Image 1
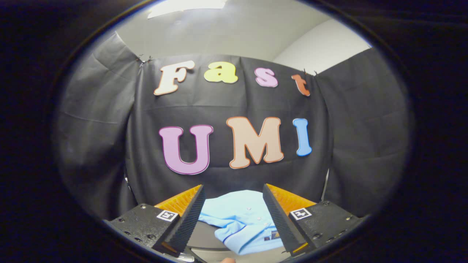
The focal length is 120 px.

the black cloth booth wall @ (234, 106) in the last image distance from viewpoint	0.657 m
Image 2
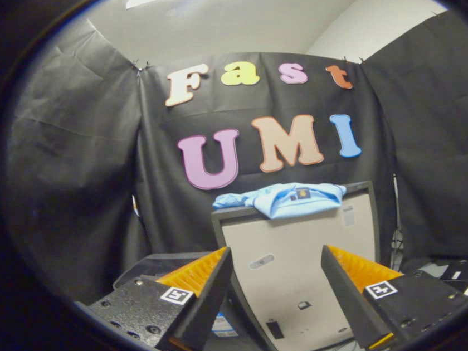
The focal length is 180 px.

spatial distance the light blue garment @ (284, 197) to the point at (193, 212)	0.611 m
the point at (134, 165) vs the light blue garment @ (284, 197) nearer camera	the light blue garment @ (284, 197)
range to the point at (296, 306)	0.310 m
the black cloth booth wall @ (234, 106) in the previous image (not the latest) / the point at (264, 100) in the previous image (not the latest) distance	0.215 m
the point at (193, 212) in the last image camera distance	0.850 m
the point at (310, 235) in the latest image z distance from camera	0.330 m
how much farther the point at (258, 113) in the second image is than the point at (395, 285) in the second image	0.822 m
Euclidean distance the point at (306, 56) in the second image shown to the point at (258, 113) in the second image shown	0.752 m
